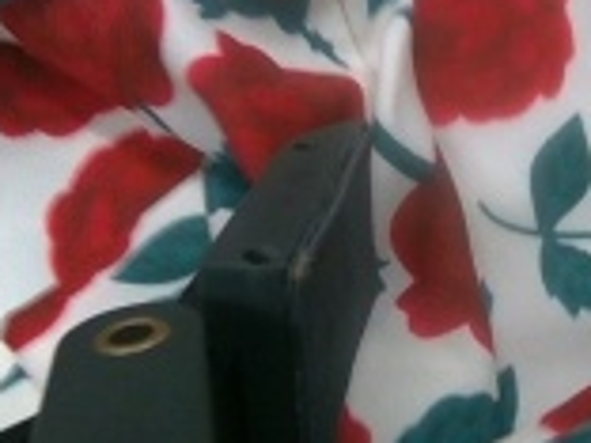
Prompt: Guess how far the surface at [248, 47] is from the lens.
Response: About 4.1 in.

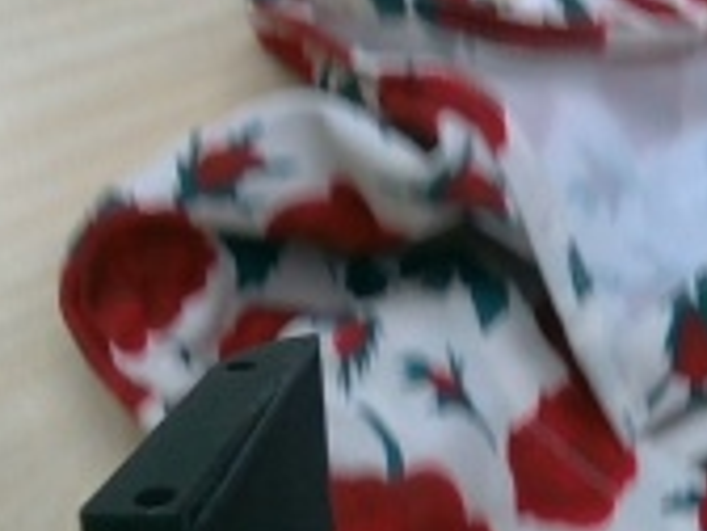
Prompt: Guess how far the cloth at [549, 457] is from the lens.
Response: About 6.2 in.

